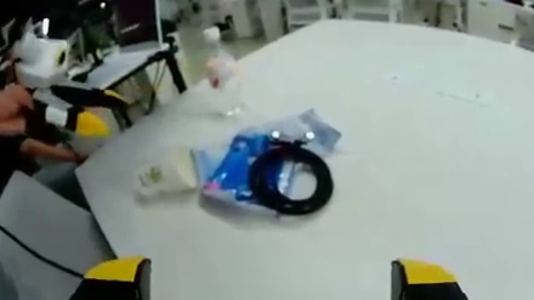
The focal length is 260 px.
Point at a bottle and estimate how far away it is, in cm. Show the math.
Position in the image: (221, 68)
Edges: (205, 73), (238, 69)
Size in pixels = √((238 − 205)² + (73 − 69)²) = 33 px
Physical size ≈ 6.3 cm
Distance = focal length × physical size ÷ size in pixels = 260 × 6.3 ÷ 33 = 49.6 cm
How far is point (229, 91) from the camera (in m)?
0.497
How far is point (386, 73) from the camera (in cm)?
54.1
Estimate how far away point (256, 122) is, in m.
0.486
